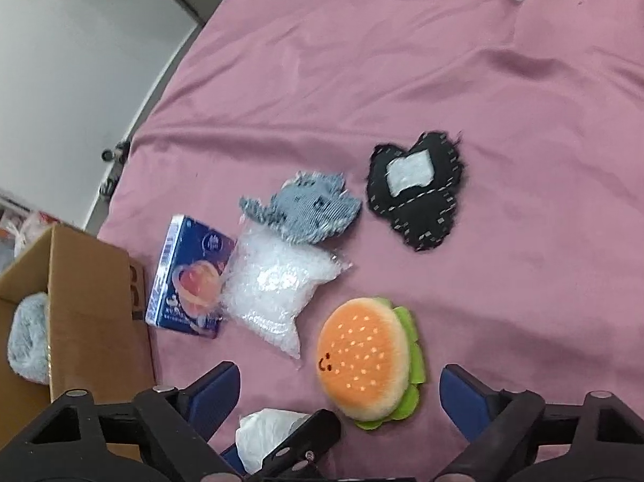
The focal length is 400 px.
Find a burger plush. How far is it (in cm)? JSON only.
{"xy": [371, 368], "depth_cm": 16.8}
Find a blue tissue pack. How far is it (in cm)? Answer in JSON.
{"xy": [195, 252], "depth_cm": 23.4}
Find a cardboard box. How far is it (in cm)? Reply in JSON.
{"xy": [92, 281], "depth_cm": 24.2}
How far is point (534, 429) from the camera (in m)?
0.076
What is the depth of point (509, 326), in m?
0.166
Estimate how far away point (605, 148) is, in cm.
16.5
